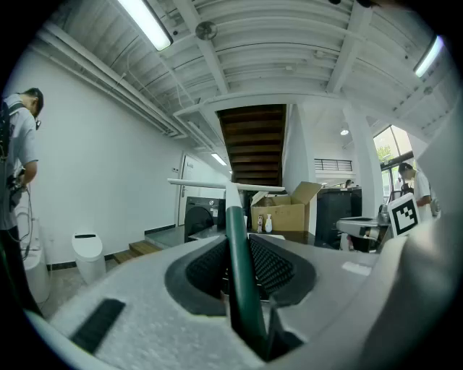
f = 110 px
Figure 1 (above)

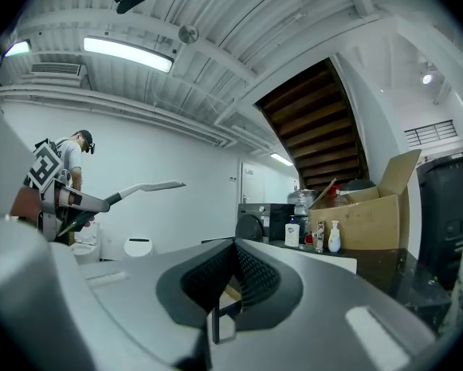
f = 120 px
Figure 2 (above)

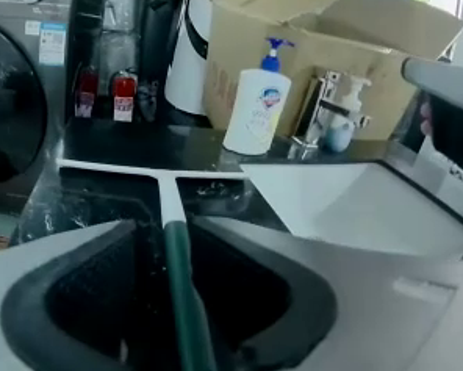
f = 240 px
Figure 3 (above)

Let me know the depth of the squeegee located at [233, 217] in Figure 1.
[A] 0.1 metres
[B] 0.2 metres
A
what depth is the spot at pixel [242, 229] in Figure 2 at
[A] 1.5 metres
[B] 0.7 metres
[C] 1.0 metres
A
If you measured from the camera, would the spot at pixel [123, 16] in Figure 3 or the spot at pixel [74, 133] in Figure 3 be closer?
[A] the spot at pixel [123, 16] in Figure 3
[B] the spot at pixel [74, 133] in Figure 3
B
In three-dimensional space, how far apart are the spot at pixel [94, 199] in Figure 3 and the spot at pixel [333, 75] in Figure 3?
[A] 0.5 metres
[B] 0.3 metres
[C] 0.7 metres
A
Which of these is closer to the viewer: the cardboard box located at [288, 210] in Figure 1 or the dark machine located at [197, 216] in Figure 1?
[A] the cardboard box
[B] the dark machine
A
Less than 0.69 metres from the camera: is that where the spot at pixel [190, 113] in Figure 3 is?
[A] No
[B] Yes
A
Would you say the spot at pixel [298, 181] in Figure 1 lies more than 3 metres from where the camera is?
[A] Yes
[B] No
B
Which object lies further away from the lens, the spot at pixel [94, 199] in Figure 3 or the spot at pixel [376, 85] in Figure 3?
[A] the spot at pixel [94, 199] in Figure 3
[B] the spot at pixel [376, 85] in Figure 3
B
